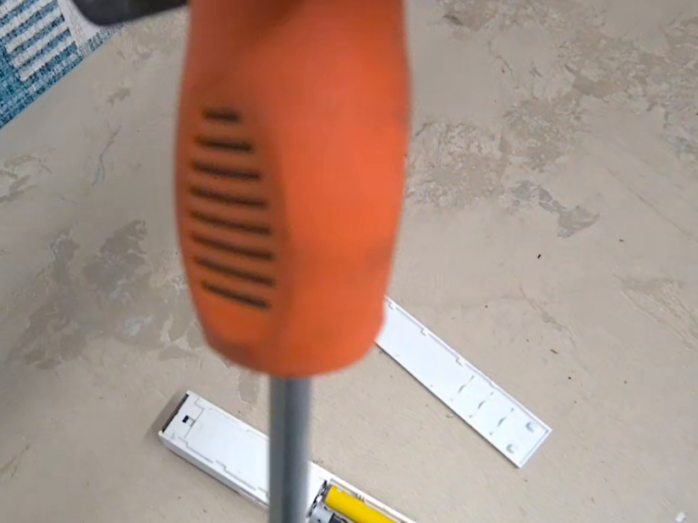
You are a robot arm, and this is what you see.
Distance of the surface at 82,384 from camera < 680 mm?
yep
Estimate how far from the lens the surface at 547,271 is.
roughly 393 mm
Distance of the surface at 82,384 relative to the surface at 113,379?
roughly 20 mm
Please report the distance between the lens and the surface at 553,235.
roughly 411 mm
For this image, determine the depth of the surface at 8,335.
roughly 356 mm
Camera-to-surface at 86,483 range?
roughly 299 mm
Say the depth of the surface at 67,133.
roughly 477 mm
Tell me how far into the scene the surface at 113,379 sits, measured from the camera.
roughly 338 mm
